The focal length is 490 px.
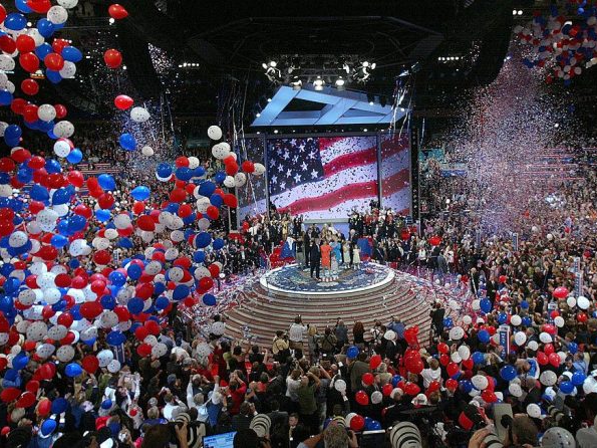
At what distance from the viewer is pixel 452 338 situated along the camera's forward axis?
25.0 ft

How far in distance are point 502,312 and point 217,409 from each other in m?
5.06

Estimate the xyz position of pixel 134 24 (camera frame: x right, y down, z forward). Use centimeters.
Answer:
(-315, -384, 964)

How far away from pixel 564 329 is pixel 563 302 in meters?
1.00

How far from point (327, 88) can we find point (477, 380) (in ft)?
49.2

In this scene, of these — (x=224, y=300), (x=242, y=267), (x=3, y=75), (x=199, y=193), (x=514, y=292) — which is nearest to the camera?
(x=3, y=75)

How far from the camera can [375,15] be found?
861cm

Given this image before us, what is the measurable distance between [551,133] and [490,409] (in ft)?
81.9

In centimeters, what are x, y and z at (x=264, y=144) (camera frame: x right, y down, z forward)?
(-152, -357, 2214)

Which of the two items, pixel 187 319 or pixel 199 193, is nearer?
pixel 199 193

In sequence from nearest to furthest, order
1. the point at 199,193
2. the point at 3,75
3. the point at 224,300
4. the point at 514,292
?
the point at 3,75 < the point at 199,193 < the point at 514,292 < the point at 224,300

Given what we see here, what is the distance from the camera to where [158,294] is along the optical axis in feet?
25.0

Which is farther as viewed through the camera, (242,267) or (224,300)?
(242,267)

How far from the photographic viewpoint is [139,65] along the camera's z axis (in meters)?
13.1

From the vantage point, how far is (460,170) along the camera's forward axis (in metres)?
25.3

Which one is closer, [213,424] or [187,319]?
[213,424]

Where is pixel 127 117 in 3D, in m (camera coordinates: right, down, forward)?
(-8.13, -5.11, 23.89)

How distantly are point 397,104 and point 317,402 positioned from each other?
14888 millimetres

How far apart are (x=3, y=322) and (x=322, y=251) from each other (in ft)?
26.0

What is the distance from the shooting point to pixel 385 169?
22.3 m

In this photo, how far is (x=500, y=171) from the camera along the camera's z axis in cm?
2318

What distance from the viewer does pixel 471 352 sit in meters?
7.55

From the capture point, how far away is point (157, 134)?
82.5ft
